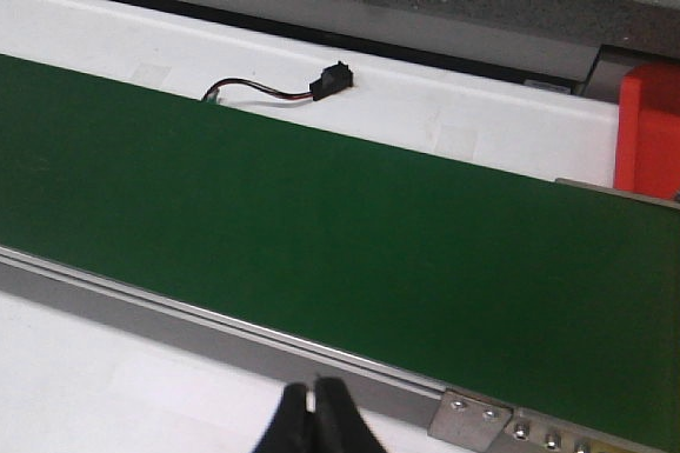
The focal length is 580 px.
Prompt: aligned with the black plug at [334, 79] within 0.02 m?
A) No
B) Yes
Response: A

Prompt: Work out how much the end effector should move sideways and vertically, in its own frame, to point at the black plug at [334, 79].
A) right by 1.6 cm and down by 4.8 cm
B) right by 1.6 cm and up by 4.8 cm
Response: B

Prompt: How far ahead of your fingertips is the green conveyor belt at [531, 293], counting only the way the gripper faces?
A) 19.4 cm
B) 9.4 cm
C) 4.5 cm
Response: A

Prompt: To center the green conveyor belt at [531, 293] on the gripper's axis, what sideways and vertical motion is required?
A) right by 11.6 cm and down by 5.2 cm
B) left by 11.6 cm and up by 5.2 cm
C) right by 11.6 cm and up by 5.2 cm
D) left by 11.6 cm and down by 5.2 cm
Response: A

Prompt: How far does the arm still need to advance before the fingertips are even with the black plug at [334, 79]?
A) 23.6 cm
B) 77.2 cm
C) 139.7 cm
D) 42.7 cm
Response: D

